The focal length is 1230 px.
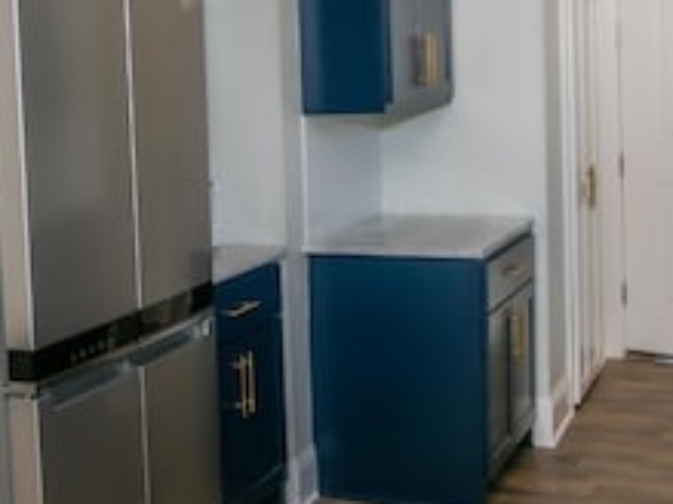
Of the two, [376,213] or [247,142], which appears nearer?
[247,142]

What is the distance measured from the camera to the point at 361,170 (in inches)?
187

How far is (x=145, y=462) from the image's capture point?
281cm

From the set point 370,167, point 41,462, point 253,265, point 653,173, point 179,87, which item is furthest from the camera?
point 653,173

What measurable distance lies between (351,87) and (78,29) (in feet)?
5.64

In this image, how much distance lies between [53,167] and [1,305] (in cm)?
29

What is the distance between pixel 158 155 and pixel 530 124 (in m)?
2.26

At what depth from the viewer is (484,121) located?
4.80m

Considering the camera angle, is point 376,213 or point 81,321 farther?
point 376,213

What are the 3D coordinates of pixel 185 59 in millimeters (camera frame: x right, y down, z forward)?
(-361, -461, 2907)

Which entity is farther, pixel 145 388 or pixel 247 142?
pixel 247 142

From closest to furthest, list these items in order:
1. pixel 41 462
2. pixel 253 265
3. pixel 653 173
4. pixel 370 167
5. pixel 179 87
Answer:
pixel 41 462 < pixel 179 87 < pixel 253 265 < pixel 370 167 < pixel 653 173

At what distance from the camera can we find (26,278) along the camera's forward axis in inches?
92.1

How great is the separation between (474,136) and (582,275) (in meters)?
1.04

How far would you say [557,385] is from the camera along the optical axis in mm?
5076

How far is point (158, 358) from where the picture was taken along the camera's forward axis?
2.85 metres

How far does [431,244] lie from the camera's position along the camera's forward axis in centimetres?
424

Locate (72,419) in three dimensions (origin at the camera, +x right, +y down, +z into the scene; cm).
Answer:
(-54, 34, 250)

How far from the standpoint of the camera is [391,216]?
4.89 meters

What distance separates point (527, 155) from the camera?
15.6ft

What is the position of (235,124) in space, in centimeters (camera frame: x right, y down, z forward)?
(-34, -42, 402)

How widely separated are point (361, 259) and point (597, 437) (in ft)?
4.71

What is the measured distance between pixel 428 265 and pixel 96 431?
5.61ft
